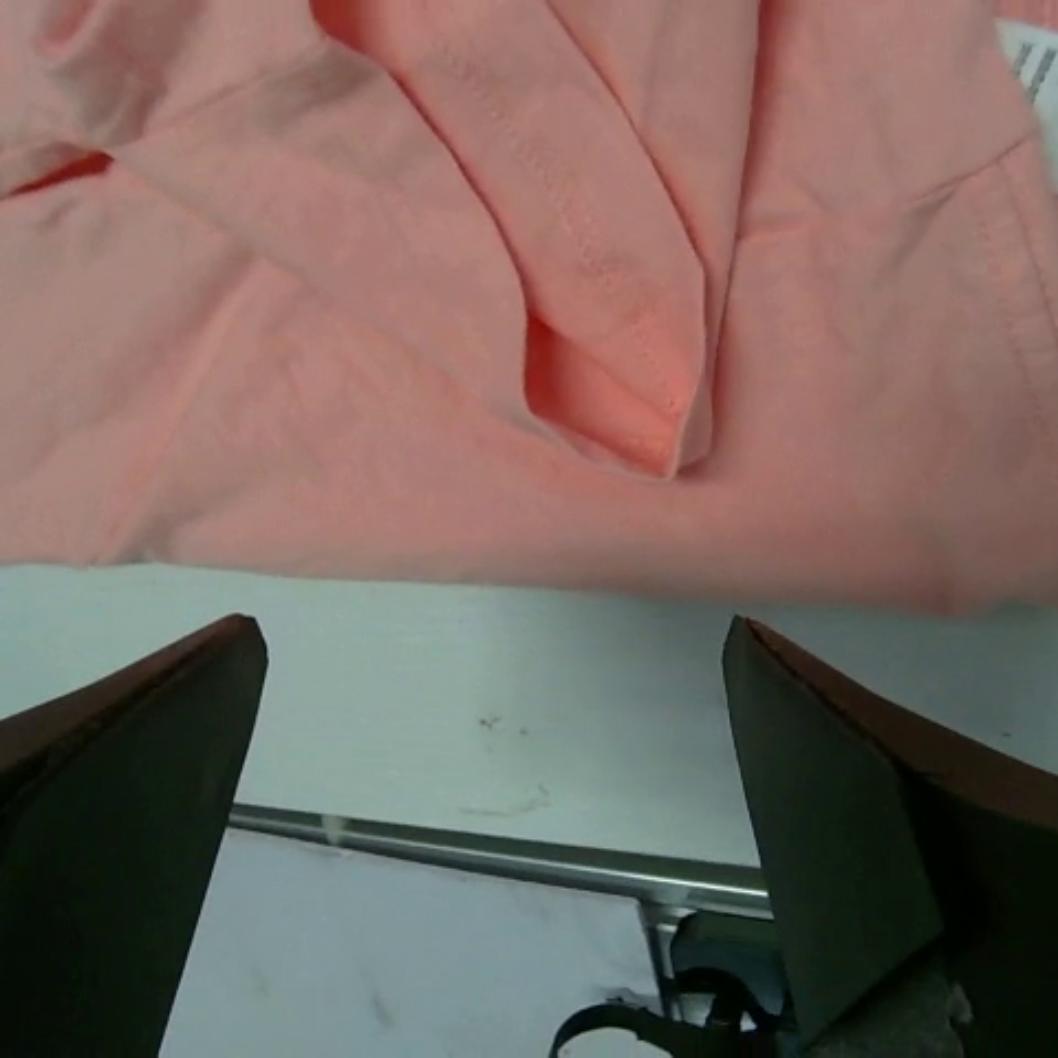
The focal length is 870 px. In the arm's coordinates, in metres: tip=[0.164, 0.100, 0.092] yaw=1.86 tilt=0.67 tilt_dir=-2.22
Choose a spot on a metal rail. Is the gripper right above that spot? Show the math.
Metal rail: at (486, 849)
Going straight down, the gripper lands at: (646, 503)
Error right in the picture ≈ -0.049 m
Error up in the picture ≈ -0.130 m
Picture right, in the arm's axes = (cos(yaw), sin(yaw)) = (cos(1.86), sin(1.86)) = (-0.285, 0.958)
Picture up, in the arm's axes = (-sin(yaw), cos(yaw)) = (-0.958, -0.285)
Move = error right × picture right + error up × picture up = -0.049 × (-0.285, 0.958) + (-0.130) × (-0.958, -0.285) = (0.139, -0.010) m
Target = tip + move = (0.164, 0.100) + (0.139, -0.010) = (0.303, 0.090) m
Length of the move = √(0.139² + (-0.010)²) = 0.139 m
Lined up (within 0.02 m)? 0.139 ≥ 0.02, so no
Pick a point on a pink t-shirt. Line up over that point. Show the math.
Pink t-shirt: at (375, 397)
Going straight down, the gripper lands at: (646, 503)
Error right in the picture ≈ -0.081 m
Error up in the picture ≈ 0.020 m
Picture right, in the arm's axes = (cos(yaw), sin(yaw)) = (cos(1.86), sin(1.86)) = (-0.285, 0.958)
Picture up, in the arm's axes = (-sin(yaw), cos(yaw)) = (-0.958, -0.285)
Move = error right × picture right + error up × picture up = -0.081 × (-0.285, 0.958) + 0.020 × (-0.958, -0.285) = (0.004, -0.083) m
Target = tip + move = (0.164, 0.100) + (0.004, -0.083) = (0.168, 0.017) m
Length of the move = √(0.004² + (-0.083)²) = 0.083 m
Lined up before moving (within 0.02 m)? 0.083 ≥ 0.02, so no
